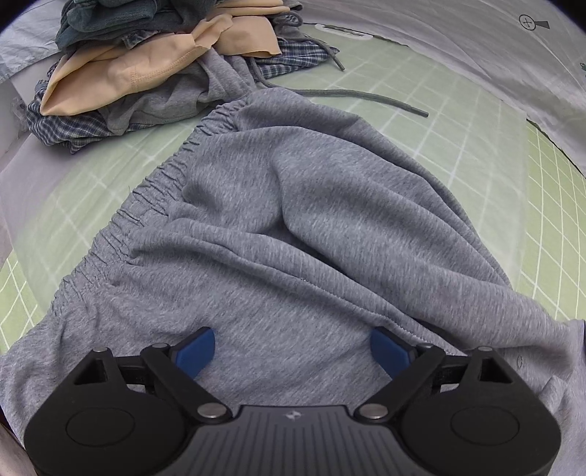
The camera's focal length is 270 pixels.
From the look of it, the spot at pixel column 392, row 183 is 155 millimetres from the camera.
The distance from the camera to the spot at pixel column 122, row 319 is 139 millimetres.
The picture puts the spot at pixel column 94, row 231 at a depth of 182 millimetres.
